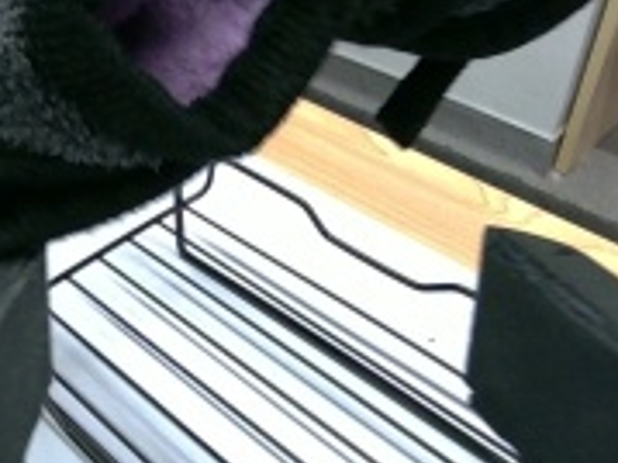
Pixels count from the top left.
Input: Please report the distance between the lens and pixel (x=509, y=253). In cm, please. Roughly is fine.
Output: Maybe 10 cm.
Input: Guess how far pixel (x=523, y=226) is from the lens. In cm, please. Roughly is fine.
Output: I'd say 44 cm.
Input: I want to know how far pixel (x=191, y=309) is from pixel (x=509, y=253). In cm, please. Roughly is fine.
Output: About 27 cm, straight-line.
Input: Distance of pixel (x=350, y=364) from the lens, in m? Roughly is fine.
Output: It's roughly 0.33 m from the lens.
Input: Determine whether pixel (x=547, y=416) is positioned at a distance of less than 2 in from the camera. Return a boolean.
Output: False
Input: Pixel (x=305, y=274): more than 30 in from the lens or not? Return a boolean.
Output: False
